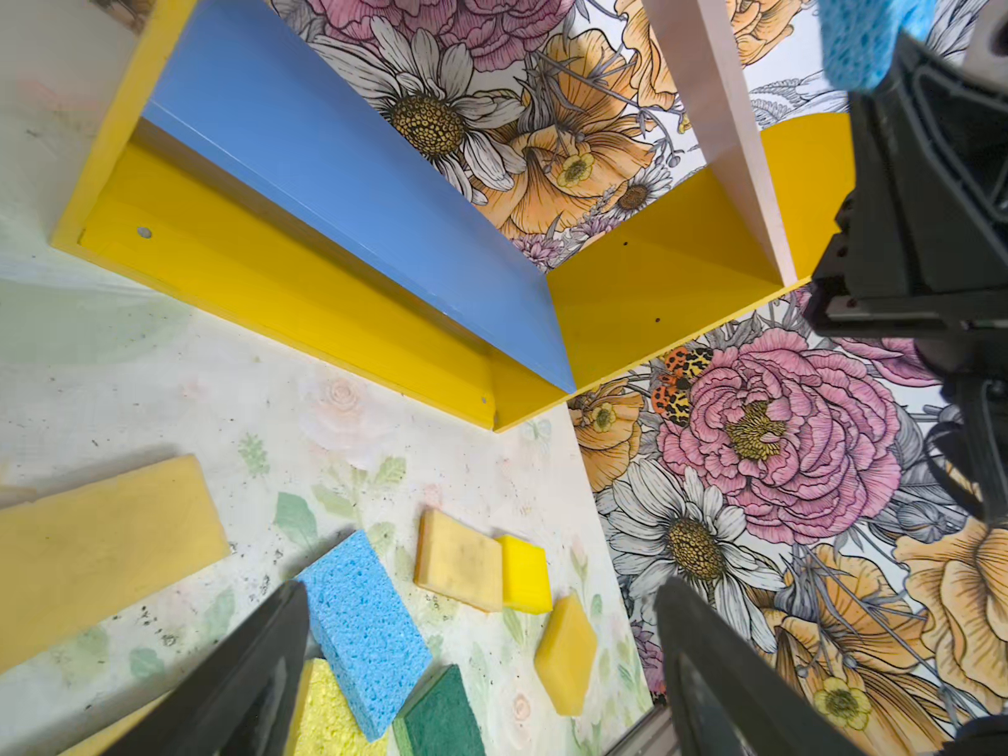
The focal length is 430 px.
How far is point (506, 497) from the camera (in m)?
0.594
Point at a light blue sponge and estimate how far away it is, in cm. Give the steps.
Location: (363, 628)
Endpoints: (325, 656), (409, 614)
Size in pixels = √((409 - 325)² + (656 - 614)²) = 94 px
Physical size ≈ 7.6 cm
Distance = focal length · physical size / size in pixels = 430 · 7.6 / 94 = 34.8 cm
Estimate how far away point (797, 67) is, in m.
0.629
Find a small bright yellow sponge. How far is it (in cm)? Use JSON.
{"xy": [527, 578], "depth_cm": 51.5}
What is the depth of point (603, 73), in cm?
58.1
